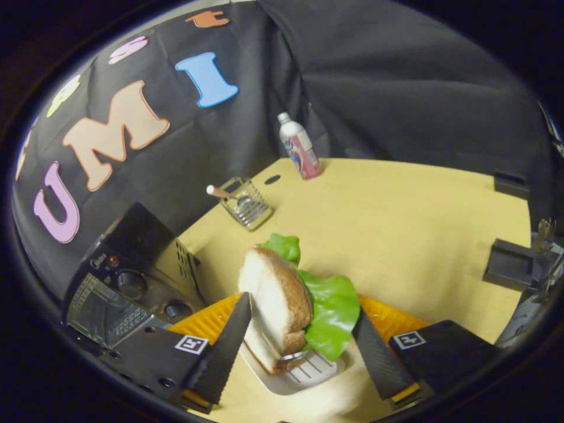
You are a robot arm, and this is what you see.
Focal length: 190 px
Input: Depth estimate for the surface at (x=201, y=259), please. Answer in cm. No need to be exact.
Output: 39 cm
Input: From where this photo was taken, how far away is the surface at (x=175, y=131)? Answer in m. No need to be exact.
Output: 0.53 m
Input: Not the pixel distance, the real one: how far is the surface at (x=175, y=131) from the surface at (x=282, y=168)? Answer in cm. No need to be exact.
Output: 41 cm
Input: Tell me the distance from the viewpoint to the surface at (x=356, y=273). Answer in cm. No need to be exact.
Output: 22 cm
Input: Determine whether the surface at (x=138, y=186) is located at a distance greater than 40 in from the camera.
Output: no
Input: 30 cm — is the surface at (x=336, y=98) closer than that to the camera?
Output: no
